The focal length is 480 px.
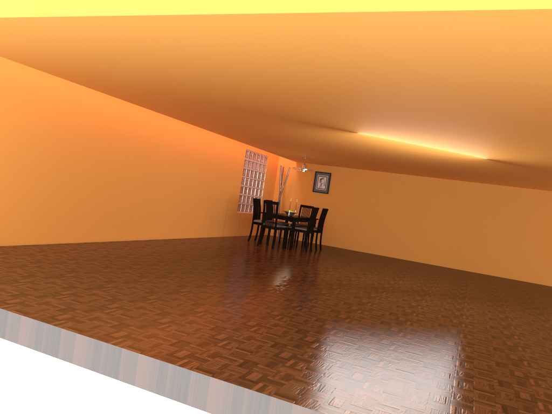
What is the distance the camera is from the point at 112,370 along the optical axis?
247 cm

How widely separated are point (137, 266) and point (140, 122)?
2.42 meters

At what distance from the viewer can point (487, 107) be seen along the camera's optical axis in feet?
10.9

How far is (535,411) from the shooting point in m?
2.42

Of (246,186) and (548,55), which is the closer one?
(548,55)

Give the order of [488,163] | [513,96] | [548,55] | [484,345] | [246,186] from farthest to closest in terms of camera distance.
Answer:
[246,186] → [488,163] → [484,345] → [513,96] → [548,55]

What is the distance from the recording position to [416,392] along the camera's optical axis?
2443 millimetres

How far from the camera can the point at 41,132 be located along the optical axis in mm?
4994

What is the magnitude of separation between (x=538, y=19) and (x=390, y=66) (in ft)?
3.07

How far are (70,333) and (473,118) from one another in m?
3.22

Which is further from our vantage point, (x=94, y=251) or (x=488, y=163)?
(x=488, y=163)

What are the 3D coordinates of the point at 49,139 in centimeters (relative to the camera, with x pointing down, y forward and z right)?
(-72, 509, -242)

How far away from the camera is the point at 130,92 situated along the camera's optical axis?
4843mm

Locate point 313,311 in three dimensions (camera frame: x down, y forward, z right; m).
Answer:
(0.85, 3.92, 0.31)

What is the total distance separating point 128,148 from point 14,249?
80.7 inches

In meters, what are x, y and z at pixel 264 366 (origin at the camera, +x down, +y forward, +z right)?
(0.83, 2.49, -0.06)

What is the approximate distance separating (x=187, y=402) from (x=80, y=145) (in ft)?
13.2

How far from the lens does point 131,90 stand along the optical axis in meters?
4.71

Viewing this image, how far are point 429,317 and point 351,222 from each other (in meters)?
5.82

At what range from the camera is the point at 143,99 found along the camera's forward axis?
5193 mm

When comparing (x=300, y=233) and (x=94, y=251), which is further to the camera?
(x=300, y=233)

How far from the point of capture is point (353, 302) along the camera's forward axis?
4541 millimetres

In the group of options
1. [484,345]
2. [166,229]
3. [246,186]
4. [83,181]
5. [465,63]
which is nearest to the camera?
[465,63]
